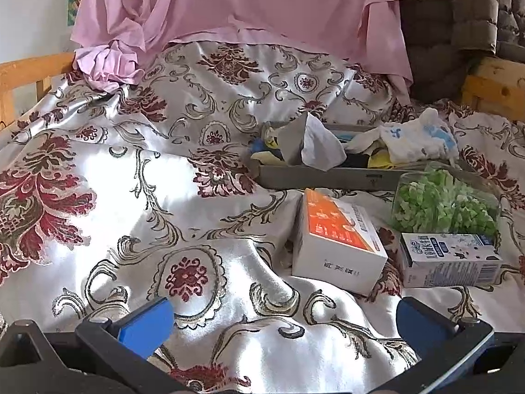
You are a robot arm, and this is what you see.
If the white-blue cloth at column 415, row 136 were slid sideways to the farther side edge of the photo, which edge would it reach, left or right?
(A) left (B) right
(A)
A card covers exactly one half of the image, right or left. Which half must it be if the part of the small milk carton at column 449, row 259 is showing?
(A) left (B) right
(A)
